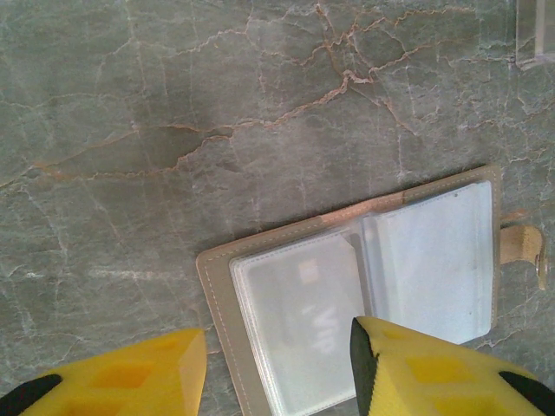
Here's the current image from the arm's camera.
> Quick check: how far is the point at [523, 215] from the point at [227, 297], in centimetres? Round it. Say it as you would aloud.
Seventeen centimetres.
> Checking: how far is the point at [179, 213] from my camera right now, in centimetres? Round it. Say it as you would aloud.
Fourteen centimetres.
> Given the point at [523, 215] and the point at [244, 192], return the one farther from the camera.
The point at [523, 215].
